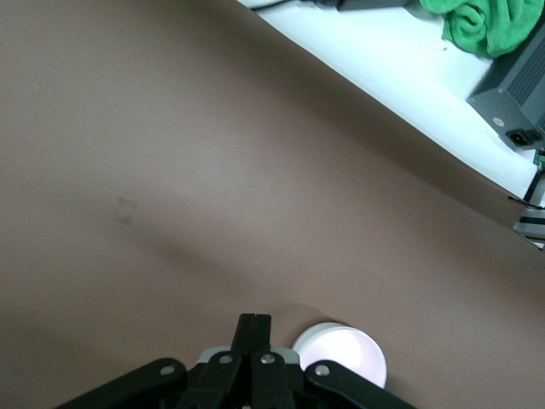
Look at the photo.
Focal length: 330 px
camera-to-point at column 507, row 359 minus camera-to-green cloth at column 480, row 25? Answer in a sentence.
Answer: The range offset of the point at column 507, row 359 beyond the green cloth at column 480, row 25 is 6.8 centimeters.
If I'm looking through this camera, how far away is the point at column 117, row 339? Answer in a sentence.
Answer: The depth at the point at column 117, row 339 is 38.2 centimeters.
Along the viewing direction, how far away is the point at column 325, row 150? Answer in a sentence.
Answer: The point at column 325, row 150 appears at a camera distance of 42.4 centimeters.
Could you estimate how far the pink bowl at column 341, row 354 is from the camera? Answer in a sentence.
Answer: From where the picture was taken, the pink bowl at column 341, row 354 is about 42.6 centimeters away.
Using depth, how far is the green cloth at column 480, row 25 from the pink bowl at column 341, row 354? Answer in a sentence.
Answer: The distance from the green cloth at column 480, row 25 to the pink bowl at column 341, row 354 is 46.9 centimeters.
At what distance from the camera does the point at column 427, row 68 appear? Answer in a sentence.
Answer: In camera coordinates, the point at column 427, row 68 has a depth of 45.7 centimeters.
